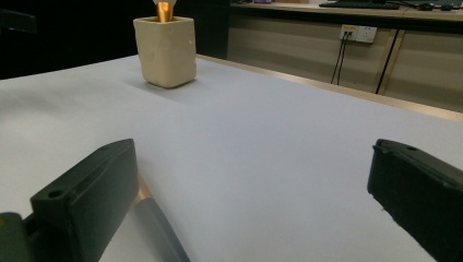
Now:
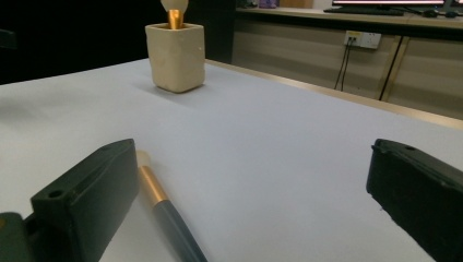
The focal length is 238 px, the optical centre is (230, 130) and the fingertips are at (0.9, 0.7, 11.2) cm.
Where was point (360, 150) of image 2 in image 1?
[359, 144]
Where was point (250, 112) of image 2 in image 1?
[243, 107]
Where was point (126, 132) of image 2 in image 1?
[115, 129]
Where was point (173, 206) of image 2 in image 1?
[156, 204]
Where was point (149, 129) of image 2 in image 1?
[137, 125]
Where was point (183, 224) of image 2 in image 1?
[167, 222]
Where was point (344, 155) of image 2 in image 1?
[341, 150]
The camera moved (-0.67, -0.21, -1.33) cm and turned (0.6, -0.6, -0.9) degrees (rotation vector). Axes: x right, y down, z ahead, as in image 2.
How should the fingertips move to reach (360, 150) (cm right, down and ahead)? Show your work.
Same point in image 1: (359, 144)
Lens distortion: small
Without the rotation = (359, 144) rotated by (-0.6, 0.6, 0.9) degrees = (362, 149)
Disparity in x = 362 - 360 = 2 px, too small to triangulate
Depth ~ 28.5 cm
Right of the camera ~ 15.7 cm
Down from the camera ~ 2.3 cm
From the fingertips = (right, down, depth) - fingertips = (15.7, 2.3, 28.5) - (0.9, 0.7, 11.2) = (14.8, 1.6, 17.3) cm
Between the fingers? no
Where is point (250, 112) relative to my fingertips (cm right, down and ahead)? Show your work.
Same point in image 1: (243, 107)
Lens distortion: small
Without the rotation = (243, 107) rotated by (-0.6, 0.6, 0.9) degrees = (246, 110)
Disparity in x = 246 - 250 = -4 px, too small to triangulate
Depth ~ 36.8 cm
Right of the camera = (x - centre x) * depth / focal length = (250 - 230) * 36.8 / 238 = 3.1 cm
Down from the camera = (y - centre y) * depth / focal length = (112 - 130) * 36.8 / 238 = -2.8 cm
From the fingertips = (right, down, depth) - fingertips = (3.1, -2.8, 36.8) - (0.9, 0.7, 11.2) = (2.2, -3.5, 25.6) cm
Between the fingers? no
